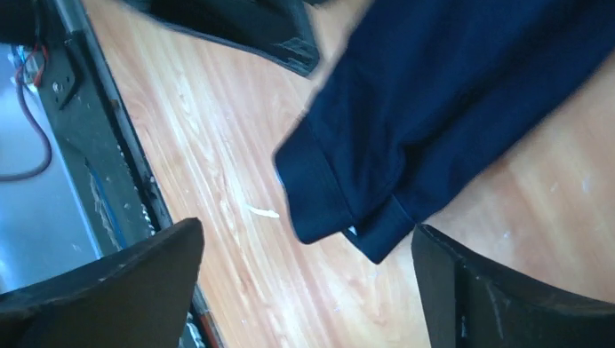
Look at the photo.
Query: Please report the distance between the lens and the spot at pixel (235,174). (in centimeters) Digits only.
Result: 29.2
Query: Would you say the spot at pixel (46,296) or the spot at pixel (316,262) is farther from the camera?
Result: spot at pixel (316,262)
Query: Is it the spot at pixel (458,150) or the spot at pixel (51,148) that's closer to the camera?
Result: spot at pixel (458,150)
Query: Distance, the spot at pixel (458,150) to the spot at pixel (46,296) in centimeters? Digits only.
Result: 15.3
Query: Has the spot at pixel (443,112) got more than 40 centimetres of space between it and the camera? Answer yes or no.
Result: no
